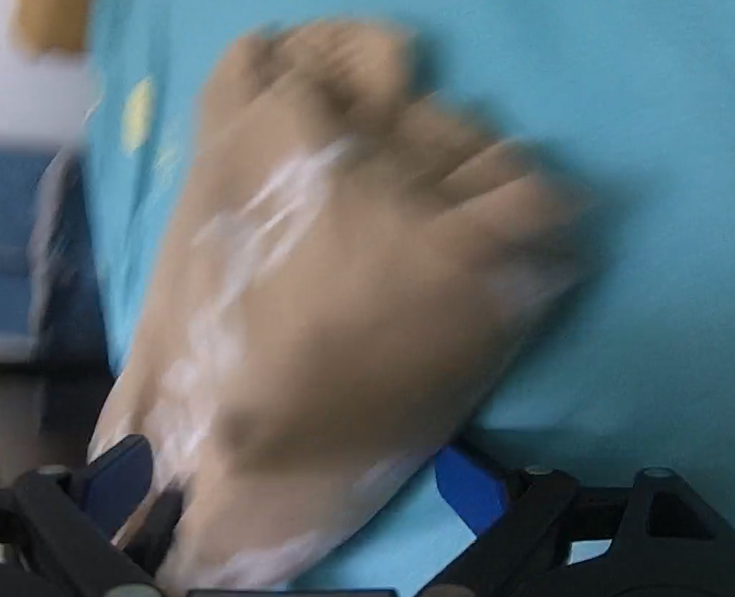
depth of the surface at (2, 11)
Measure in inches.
34.6
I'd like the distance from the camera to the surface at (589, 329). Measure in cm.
14.0
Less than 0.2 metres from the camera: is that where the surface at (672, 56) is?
Yep
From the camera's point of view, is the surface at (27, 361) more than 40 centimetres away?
Yep
